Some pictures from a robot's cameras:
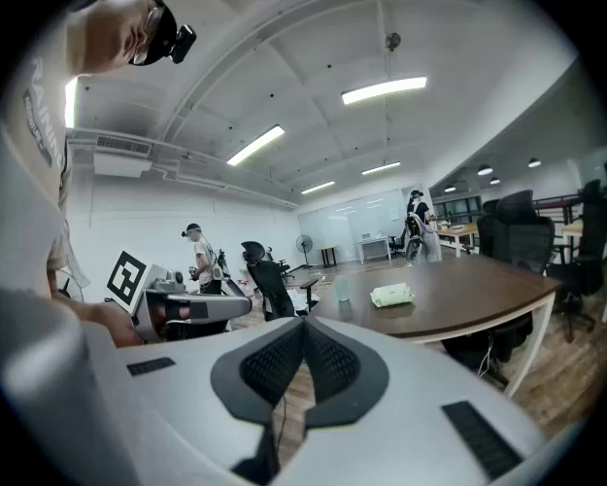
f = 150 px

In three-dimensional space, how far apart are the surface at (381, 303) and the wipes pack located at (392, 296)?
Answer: 0.2 feet.
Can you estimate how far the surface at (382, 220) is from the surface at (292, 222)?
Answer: 12.2 feet.
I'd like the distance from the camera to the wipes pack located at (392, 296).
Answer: 1.9 feet.
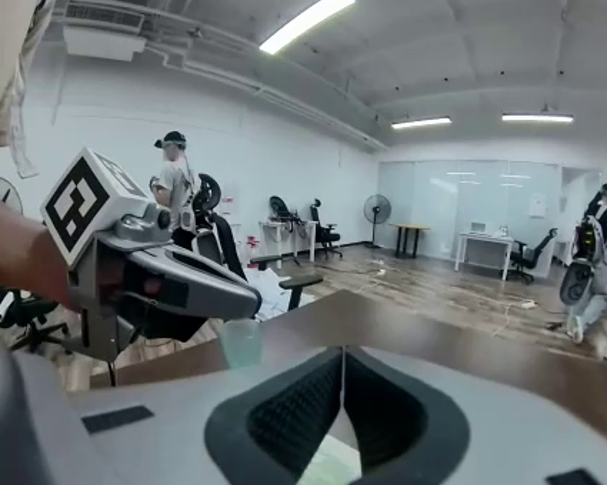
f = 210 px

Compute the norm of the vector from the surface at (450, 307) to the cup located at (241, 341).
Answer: 8.5 feet.
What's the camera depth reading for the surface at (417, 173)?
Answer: 15.3 feet.
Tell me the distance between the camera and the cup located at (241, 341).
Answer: 1.2 feet.
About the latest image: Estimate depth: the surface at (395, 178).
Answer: 16.9 feet.
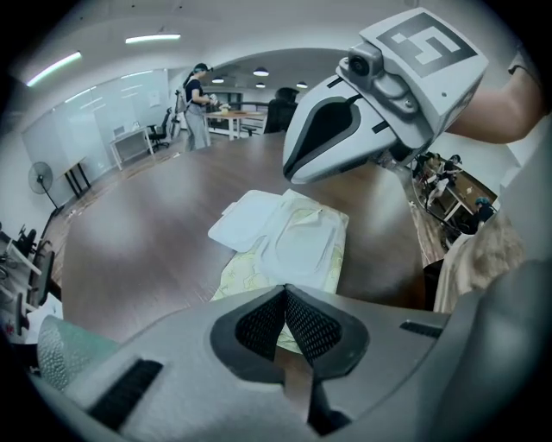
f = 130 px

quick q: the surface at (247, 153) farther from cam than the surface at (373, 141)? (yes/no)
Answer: Yes.
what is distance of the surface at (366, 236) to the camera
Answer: 0.8 feet.
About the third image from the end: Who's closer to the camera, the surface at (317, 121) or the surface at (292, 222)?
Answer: The surface at (317, 121).
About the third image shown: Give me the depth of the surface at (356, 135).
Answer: 0.3 feet.
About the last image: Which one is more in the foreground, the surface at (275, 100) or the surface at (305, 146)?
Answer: The surface at (305, 146).
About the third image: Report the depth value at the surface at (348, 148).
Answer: 0.3 feet.
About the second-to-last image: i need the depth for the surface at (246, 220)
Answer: 11.8 feet.
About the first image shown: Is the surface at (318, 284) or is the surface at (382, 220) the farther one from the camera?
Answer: The surface at (382, 220).
